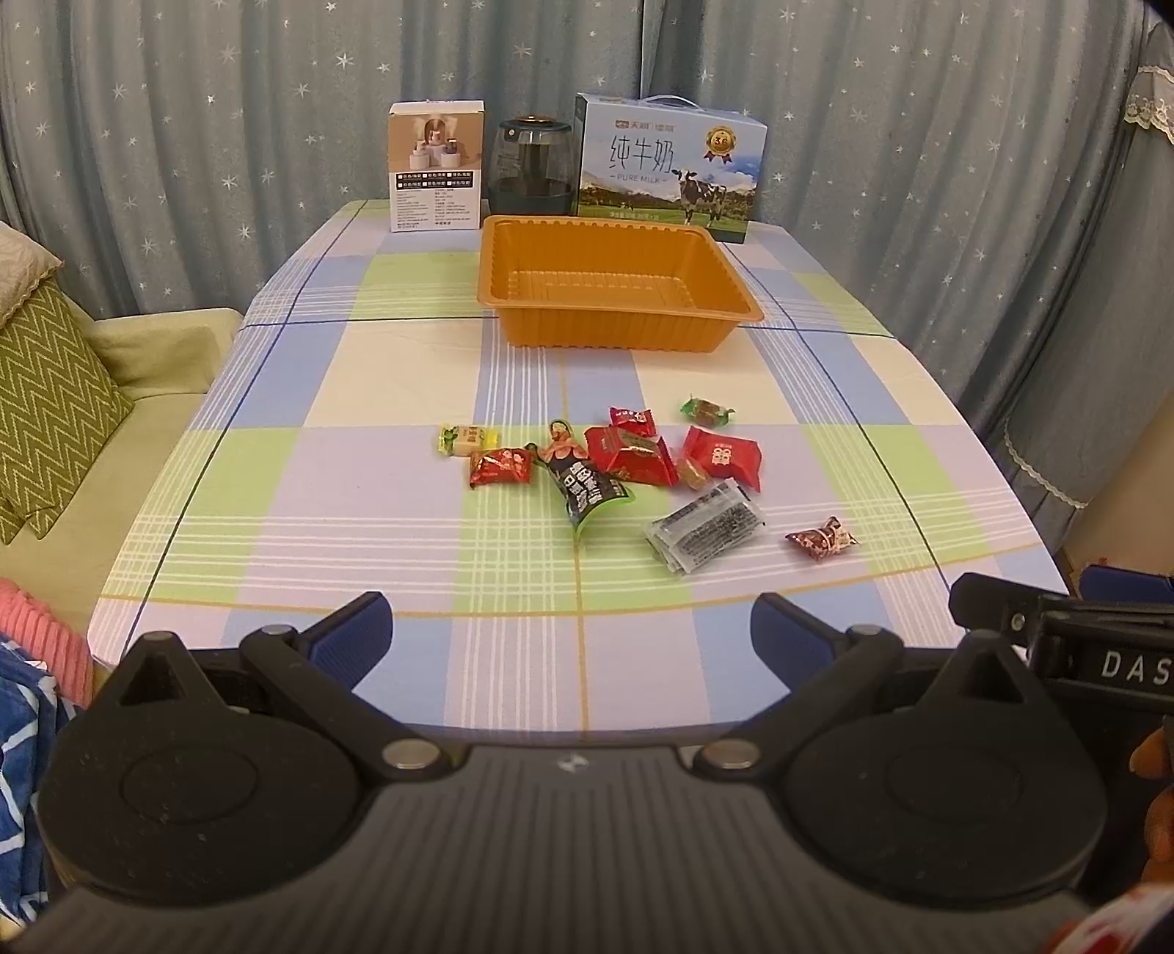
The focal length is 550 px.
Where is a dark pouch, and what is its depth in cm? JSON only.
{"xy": [582, 483], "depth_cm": 35.6}
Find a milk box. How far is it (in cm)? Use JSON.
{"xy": [672, 169], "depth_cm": 70.5}
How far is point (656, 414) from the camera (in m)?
0.467
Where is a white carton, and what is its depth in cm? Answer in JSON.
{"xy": [436, 167], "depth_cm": 66.6}
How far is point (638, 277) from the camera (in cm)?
64.3
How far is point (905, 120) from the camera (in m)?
0.816
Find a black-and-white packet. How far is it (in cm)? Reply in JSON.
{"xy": [706, 528], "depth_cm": 35.2}
